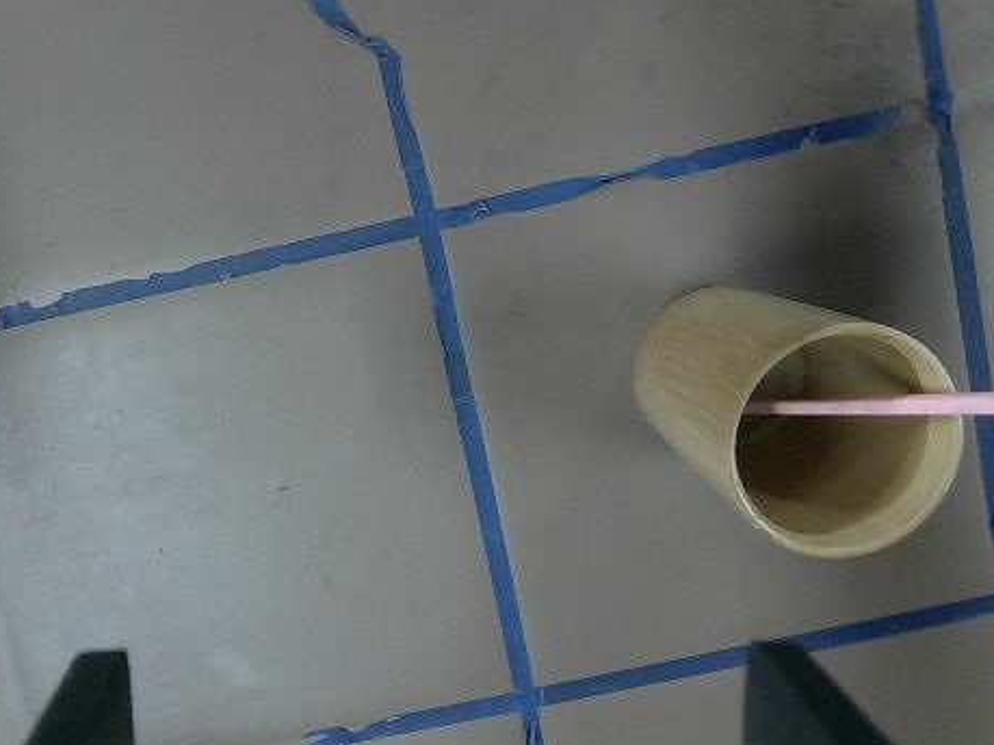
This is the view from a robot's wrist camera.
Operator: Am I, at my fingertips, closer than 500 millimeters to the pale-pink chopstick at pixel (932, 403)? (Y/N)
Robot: Y
